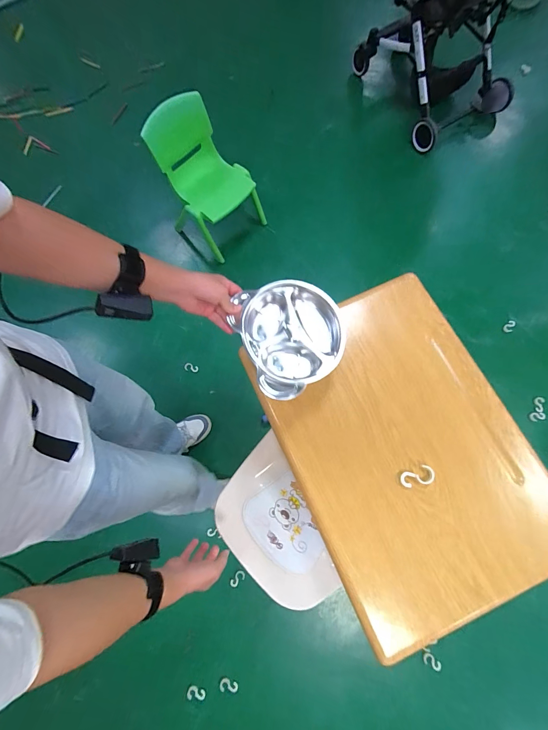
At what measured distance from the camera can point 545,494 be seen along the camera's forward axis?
0.587 metres

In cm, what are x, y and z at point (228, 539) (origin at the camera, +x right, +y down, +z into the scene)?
(-10.3, 39.5, 75.2)

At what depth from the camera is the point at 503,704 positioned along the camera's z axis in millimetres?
1073

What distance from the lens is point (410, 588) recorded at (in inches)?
21.64

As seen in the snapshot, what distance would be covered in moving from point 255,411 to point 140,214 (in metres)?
1.391

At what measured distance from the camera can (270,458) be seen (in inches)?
29.97

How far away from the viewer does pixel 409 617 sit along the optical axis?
0.537 meters

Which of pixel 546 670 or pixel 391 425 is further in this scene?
pixel 546 670

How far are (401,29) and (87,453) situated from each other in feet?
7.263

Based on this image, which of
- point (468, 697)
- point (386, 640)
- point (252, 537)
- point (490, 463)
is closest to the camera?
point (386, 640)

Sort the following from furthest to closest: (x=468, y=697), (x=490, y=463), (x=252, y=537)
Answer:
(x=468, y=697) > (x=252, y=537) > (x=490, y=463)

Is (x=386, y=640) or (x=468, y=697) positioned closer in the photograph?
(x=386, y=640)

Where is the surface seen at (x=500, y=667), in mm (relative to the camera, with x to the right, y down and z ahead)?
(745, 994, 1090)

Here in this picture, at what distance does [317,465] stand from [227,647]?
3.620 feet

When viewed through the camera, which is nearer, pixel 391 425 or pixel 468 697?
pixel 391 425

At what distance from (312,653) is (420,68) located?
8.274 feet

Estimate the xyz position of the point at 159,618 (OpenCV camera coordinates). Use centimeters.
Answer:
(-46.0, 101.8, 133.2)

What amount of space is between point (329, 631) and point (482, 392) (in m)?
1.046

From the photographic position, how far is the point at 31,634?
30.8cm

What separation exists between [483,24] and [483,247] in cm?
101.1

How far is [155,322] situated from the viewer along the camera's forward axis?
1442 mm

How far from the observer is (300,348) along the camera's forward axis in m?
0.598

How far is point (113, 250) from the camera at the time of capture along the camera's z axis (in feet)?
1.471
